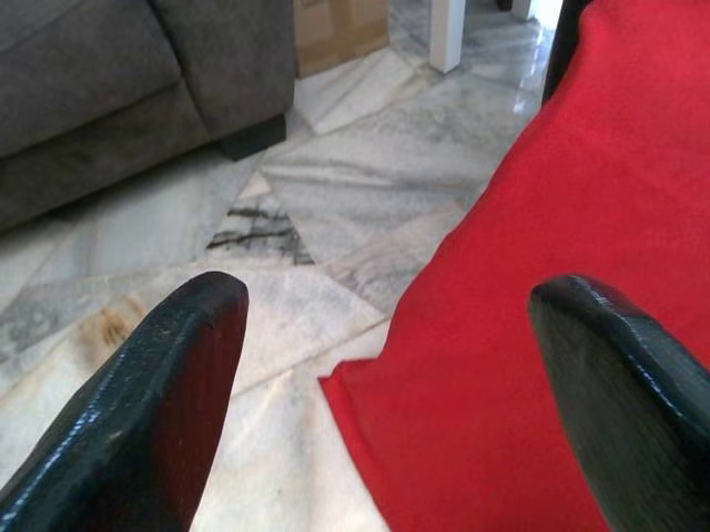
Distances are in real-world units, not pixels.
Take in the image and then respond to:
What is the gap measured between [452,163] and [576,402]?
2.584 feet

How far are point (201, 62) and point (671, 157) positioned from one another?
2.153ft

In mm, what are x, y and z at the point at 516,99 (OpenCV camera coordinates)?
(319, -330, 900)

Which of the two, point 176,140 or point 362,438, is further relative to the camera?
point 176,140

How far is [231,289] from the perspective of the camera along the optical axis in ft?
0.31

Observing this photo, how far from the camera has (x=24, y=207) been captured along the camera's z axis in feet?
2.44

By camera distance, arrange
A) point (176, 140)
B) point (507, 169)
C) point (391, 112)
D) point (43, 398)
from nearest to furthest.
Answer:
point (507, 169) → point (43, 398) → point (176, 140) → point (391, 112)

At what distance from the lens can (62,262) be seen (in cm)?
80.6

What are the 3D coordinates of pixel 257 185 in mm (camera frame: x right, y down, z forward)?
(-189, -148, 852)

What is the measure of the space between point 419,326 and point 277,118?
56.8 centimetres

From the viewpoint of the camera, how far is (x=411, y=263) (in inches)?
28.71

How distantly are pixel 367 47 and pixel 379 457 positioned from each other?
86.3 centimetres

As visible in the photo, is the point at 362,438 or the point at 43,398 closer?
the point at 362,438

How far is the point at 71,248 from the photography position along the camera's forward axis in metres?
0.82

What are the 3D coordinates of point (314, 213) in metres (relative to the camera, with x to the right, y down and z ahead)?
(-0.077, -0.090, 0.804)

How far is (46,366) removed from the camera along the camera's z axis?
702 mm

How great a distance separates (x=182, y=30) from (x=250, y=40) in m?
0.10

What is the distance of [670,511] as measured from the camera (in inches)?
2.39

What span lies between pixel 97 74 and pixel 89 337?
39.9 centimetres

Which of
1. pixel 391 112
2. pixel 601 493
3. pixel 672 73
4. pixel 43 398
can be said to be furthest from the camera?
pixel 391 112

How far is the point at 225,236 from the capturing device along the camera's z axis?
79.7cm

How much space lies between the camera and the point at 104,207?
2.821 ft
